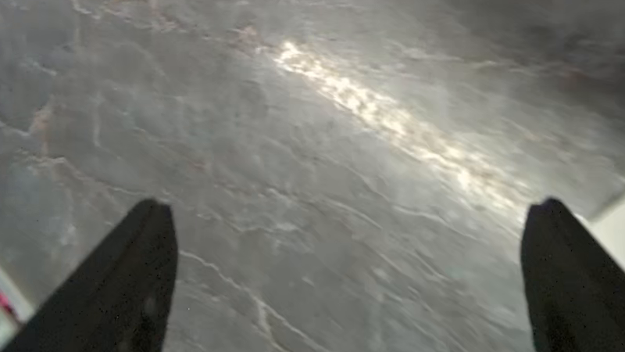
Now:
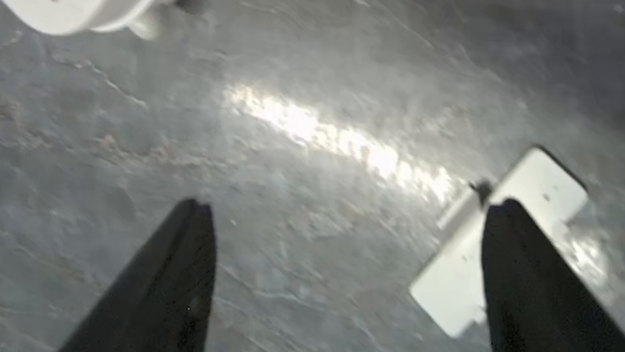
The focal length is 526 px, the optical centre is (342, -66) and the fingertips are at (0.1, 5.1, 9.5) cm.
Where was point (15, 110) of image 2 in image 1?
out of view
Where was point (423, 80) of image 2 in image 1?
out of view
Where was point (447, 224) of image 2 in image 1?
out of view
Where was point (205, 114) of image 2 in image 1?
[362, 15]
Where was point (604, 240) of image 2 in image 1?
out of view
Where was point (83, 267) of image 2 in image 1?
[203, 157]
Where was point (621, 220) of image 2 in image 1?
out of view
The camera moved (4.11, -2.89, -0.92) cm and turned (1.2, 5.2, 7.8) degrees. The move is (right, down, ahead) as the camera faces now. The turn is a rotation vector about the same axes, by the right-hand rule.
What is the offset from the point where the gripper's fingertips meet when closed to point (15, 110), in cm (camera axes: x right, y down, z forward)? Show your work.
In image 1: out of view, so can't triangulate
Depth by eye ≈ 21.6 cm
Right of the camera ≈ -13.5 cm
Down from the camera ≈ 6.8 cm
From the fingertips = (right, down, depth) − fingertips = (-13.5, 6.8, 21.6) − (0.1, 5.1, 9.5) = (-13.6, 1.7, 12.1) cm
Between the fingers? no
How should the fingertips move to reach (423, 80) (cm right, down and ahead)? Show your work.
In image 1: out of view, so can't triangulate
Depth by eye ≈ 14.9 cm
Right of the camera ≈ 2.3 cm
Down from the camera ≈ 3.9 cm
From the fingertips = (right, down, depth) − fingertips = (2.3, 3.9, 14.9) − (0.1, 5.1, 9.5) = (2.2, -1.2, 5.4) cm
Between the fingers? no
